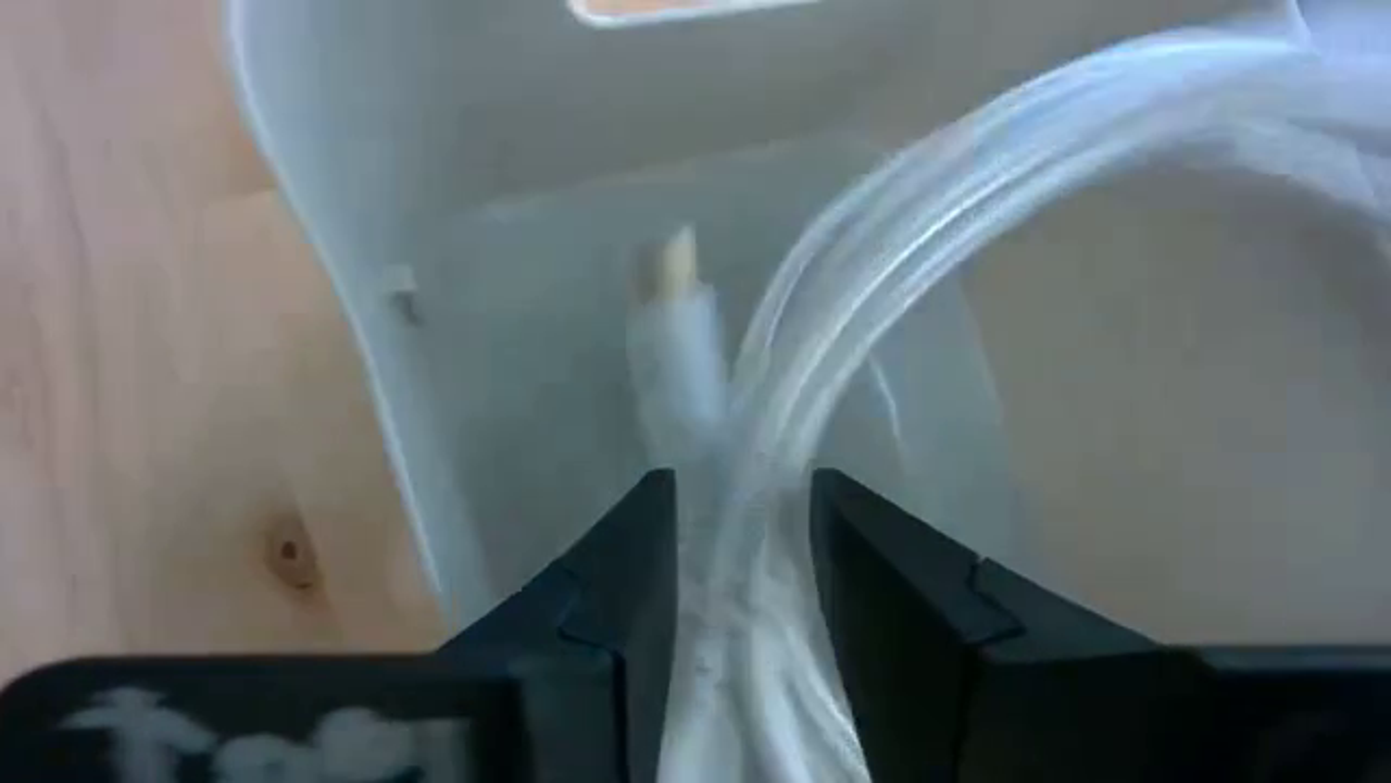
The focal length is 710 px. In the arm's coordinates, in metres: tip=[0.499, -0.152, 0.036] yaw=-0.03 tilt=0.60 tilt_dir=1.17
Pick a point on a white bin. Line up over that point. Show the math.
White bin: pixel (1113, 409)
Spot straight below the gripper: (761, 510)
Offset right in the image: about 0.094 m
Offset up in the image: about 0.024 m
Image right, in the arm's axes = (cos(yaw), sin(yaw)) = (cos(-0.03), sin(-0.03)) = (1.000, -0.030)
Image up, in the arm's axes = (-sin(yaw), cos(yaw)) = (0.030, 1.000)
Move = offset right * image right + offset up * image up = 0.094 * (1.000, -0.030) + 0.024 * (0.030, 1.000) = (0.095, 0.021) m
Target = tip + move = (0.499, -0.152) + (0.095, 0.021) = (0.594, -0.131) m
Distance to move = sqrt(0.095^2 + 0.021^2) = 0.097 m
Lined up already (within 0.02 m)? 0.097 >= 0.02, so no
